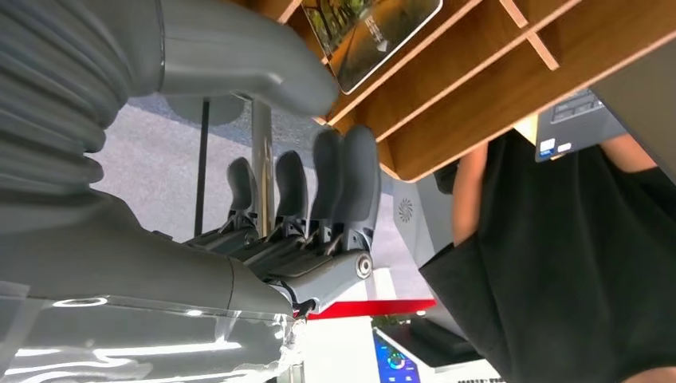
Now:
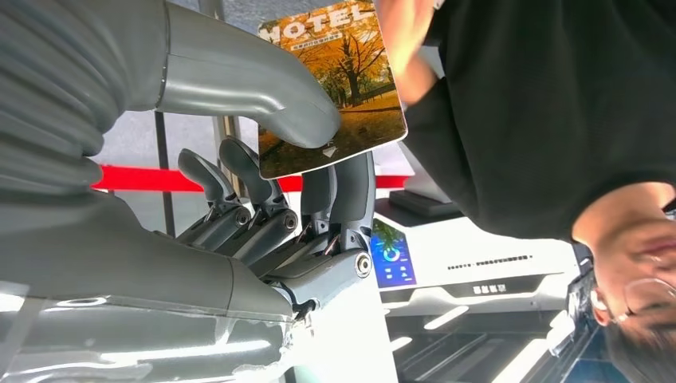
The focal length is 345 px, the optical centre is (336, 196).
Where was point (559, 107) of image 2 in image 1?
[584, 278]
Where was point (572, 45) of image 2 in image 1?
[591, 223]
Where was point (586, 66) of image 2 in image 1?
[605, 244]
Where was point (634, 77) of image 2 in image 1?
[651, 260]
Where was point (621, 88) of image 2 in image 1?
[641, 268]
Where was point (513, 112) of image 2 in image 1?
[541, 277]
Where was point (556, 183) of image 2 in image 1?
[588, 354]
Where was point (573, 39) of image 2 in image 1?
[591, 218]
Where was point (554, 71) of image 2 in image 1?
[576, 245]
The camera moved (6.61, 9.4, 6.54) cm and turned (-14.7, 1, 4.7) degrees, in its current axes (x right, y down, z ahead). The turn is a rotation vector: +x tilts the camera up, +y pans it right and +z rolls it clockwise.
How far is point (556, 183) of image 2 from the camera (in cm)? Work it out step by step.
Match in image 1: (588, 354)
Lens distortion: small
Corrected for the turn = (588, 354) rotated by (14.7, -1, -4.7) degrees = (569, 237)
Parallax in y = 237 − 183 = 54 px
Pixels from centre = 237 − 196 = 41 px
Depth = (focal length × move down − pixels from centre × move ahead) ÷ parallax = (345 × 9.4 − 41 × 6.54) ÷ 54 = (3243 − 268.14) ÷ 54 = 2974.86 ÷ 54 = 55.1 cm
